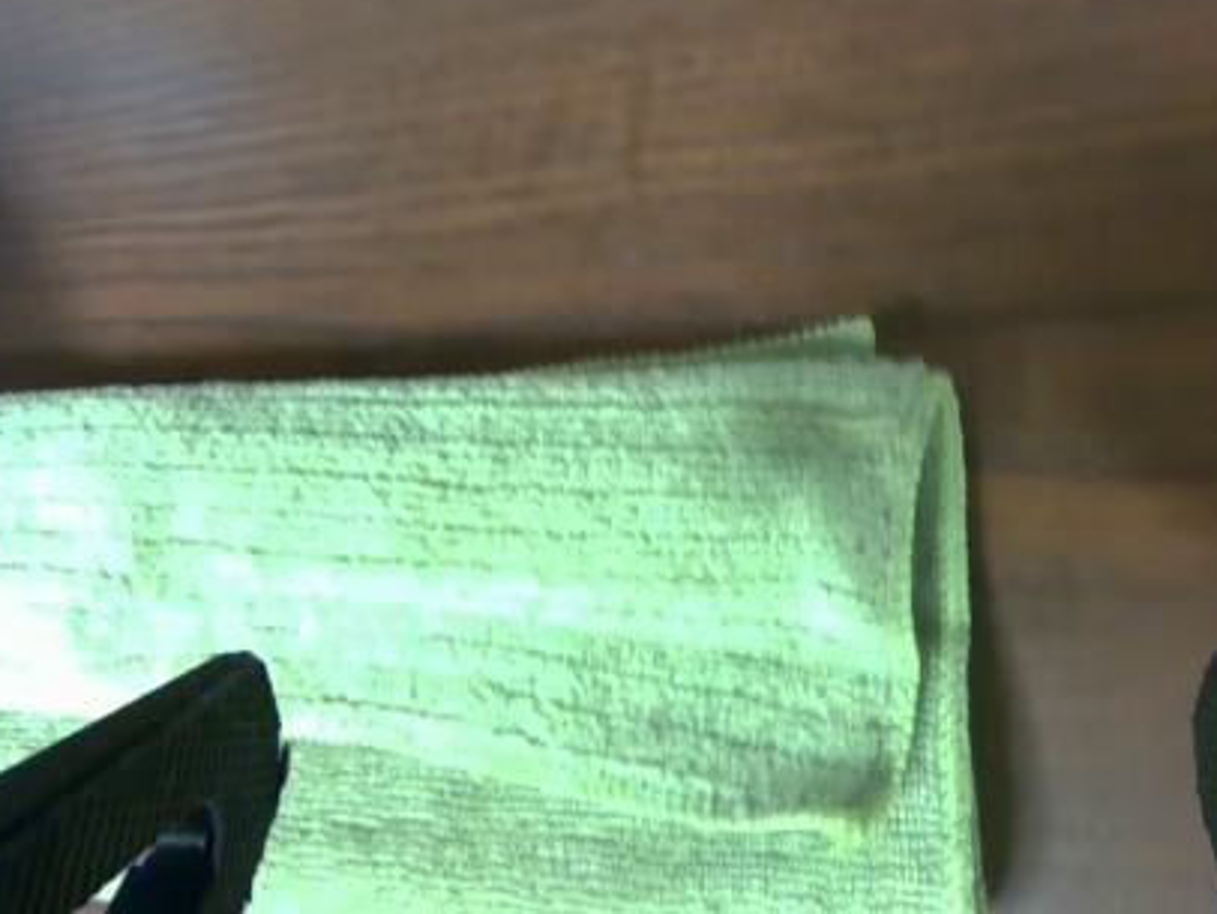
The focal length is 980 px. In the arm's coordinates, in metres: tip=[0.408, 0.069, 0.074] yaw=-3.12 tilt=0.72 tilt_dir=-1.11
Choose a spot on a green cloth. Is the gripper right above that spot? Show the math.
Green cloth: pixel (583, 579)
Where the gripper would land: (864, 672)
Offset right in the picture ≈ -0.049 m
Offset up in the picture ≈ 0.014 m
Picture right, in the arm's axes = (cos(yaw), sin(yaw)) = (cos(-3.12), sin(-3.12)) = (-1.000, -0.022)
Picture up, in the arm's axes = (-sin(yaw), cos(yaw)) = (0.022, -1.000)
Move = offset right × picture right + offset up × picture up = -0.049 × (-1.000, -0.022) + 0.014 × (0.022, -1.000) = (0.049, -0.013) m
Goal = tip + move = (0.408, 0.069) + (0.049, -0.013) = (0.457, 0.056) m
Distance to move = √(0.049² + (-0.013)²) = 0.051 m
Lined up (within 0.02 m)? 0.051 ≥ 0.02, so no
